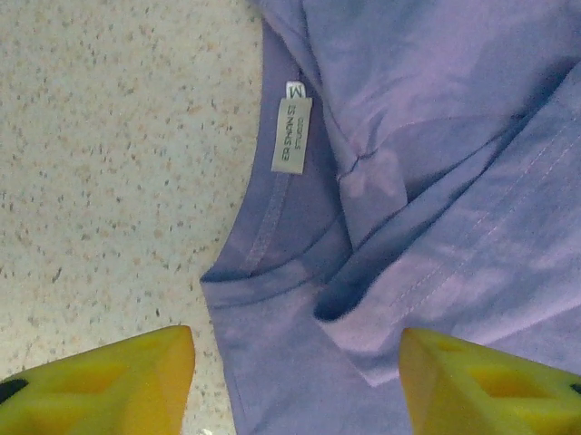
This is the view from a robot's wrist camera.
What's the depth to the size label @ (295, 90)?
187 millimeters
At what distance from the camera does pixel (435, 48) appear?
167 millimeters
distance camera pixel (216, 330)
171 millimeters
For this image, determine the depth of pixel (338, 275).
166 millimeters
Which one is more in the foreground, pixel (228, 73) or pixel (364, 377)?
pixel (364, 377)
